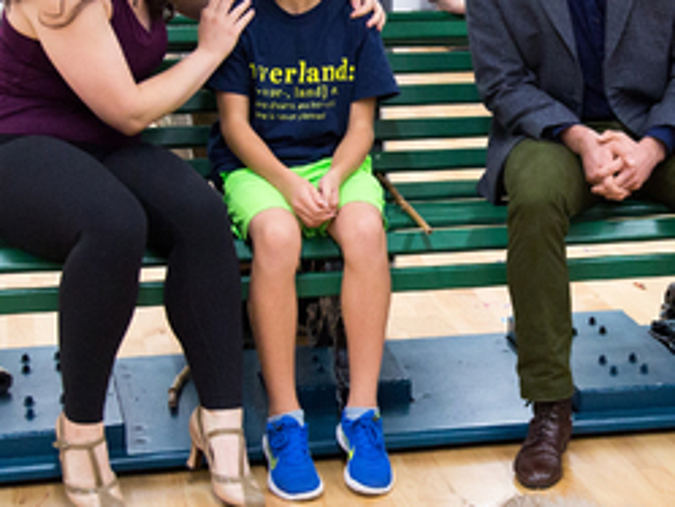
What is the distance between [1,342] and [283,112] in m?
1.12

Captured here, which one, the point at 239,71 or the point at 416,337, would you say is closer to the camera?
the point at 239,71

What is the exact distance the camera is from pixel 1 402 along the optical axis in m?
3.01

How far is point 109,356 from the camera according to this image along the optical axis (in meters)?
2.65

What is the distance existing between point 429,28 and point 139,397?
961 millimetres

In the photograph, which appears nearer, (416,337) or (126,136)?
(126,136)

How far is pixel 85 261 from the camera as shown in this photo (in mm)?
2590

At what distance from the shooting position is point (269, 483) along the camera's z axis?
2.79 m

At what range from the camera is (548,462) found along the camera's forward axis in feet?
9.15

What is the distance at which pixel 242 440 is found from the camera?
2722mm

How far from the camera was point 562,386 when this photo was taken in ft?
9.27

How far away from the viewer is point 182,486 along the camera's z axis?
110 inches

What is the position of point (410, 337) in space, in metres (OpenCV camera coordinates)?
(0.17, 0.19, 3.63)

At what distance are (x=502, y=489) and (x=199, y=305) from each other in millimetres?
618

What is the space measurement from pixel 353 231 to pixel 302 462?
1.33ft

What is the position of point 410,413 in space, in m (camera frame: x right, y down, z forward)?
(0.14, 0.30, 3.03)

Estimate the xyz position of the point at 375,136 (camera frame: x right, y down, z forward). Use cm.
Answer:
(8, -23, 320)

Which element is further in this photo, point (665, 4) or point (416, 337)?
point (416, 337)

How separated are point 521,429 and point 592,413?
6.1 inches

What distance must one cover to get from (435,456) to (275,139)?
0.65 m

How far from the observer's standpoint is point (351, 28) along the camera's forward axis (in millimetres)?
2928
